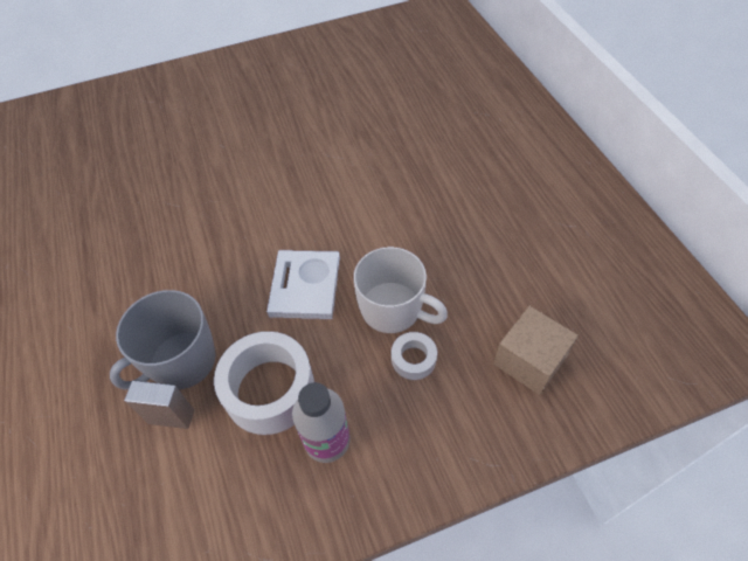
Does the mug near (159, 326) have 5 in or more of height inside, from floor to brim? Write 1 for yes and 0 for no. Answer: 0
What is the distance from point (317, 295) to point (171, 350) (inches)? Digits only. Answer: 8
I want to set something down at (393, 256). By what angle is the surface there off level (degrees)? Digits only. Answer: 89
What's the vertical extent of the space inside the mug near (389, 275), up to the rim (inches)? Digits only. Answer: 3
